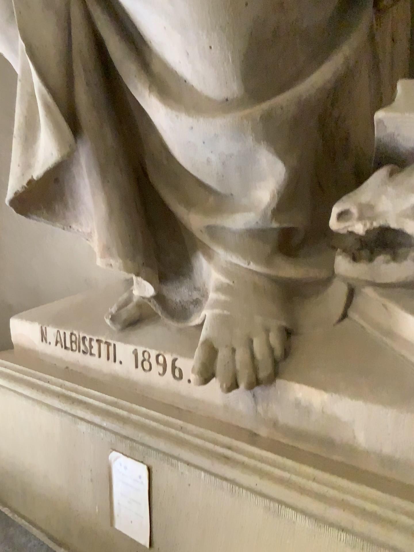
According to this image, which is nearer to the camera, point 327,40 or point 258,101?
point 258,101

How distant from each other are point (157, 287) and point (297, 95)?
1.84 feet

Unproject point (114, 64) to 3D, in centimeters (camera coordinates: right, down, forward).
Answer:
(-21, -47, 103)

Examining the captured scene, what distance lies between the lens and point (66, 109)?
3.44 ft

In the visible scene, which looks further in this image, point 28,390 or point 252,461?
point 28,390

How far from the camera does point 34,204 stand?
117 centimetres

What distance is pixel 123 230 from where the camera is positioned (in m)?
1.04

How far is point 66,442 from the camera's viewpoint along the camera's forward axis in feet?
4.29

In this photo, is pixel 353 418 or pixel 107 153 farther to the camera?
pixel 107 153

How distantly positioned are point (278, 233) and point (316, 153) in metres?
0.24

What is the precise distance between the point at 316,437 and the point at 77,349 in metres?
0.77

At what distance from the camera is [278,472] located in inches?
34.6

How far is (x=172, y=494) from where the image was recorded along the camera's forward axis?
3.44 feet

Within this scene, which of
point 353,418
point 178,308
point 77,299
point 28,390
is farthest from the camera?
point 77,299

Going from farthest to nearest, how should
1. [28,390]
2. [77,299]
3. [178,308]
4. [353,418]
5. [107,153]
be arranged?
[77,299] → [28,390] → [178,308] → [107,153] → [353,418]

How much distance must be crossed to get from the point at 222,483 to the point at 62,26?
104cm

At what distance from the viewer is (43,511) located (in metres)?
1.42

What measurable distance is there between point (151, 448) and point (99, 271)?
1.47 m

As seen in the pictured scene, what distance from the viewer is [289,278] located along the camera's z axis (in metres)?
1.06

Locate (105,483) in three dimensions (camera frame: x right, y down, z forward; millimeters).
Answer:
(-266, 543, 1204)

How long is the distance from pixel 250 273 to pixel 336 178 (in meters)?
0.35

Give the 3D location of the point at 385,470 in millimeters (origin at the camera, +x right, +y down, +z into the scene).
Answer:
(317, 349, 824)

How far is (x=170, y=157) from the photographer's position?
1.10m
